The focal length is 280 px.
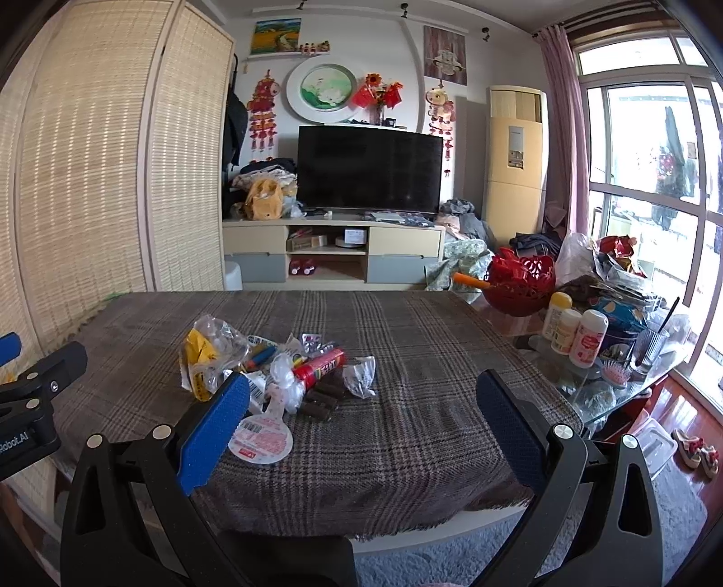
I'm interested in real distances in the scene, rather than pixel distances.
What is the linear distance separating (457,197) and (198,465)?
241.2cm

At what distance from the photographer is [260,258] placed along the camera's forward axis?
1.637 meters

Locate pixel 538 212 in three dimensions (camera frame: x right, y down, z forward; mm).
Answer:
(1271, -603, 1636)

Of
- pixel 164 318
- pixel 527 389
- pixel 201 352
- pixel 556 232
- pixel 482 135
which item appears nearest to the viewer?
pixel 201 352

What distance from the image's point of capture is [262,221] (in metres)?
1.568

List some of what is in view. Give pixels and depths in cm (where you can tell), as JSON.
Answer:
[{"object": "red basket", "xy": [520, 282], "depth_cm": 56.5}, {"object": "glass cup", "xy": [649, 350]}, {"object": "round lid", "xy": [261, 436], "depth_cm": 25.2}, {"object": "red tube", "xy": [319, 368], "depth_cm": 35.1}]

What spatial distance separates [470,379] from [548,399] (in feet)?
0.435

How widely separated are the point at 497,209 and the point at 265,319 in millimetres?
1877

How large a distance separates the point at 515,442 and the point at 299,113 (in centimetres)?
230.4

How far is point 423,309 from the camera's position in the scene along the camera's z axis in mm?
629

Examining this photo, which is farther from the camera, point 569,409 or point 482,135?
point 482,135

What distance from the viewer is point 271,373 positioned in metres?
0.302

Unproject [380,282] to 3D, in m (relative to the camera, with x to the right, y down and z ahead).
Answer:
(0.123, -0.090, 1.768)

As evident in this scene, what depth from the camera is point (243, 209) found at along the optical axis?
5.316 feet

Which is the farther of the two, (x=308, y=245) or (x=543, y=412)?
(x=308, y=245)

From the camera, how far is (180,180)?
2.652 feet

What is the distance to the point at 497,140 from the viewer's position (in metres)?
1.638

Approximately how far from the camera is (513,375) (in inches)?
15.37
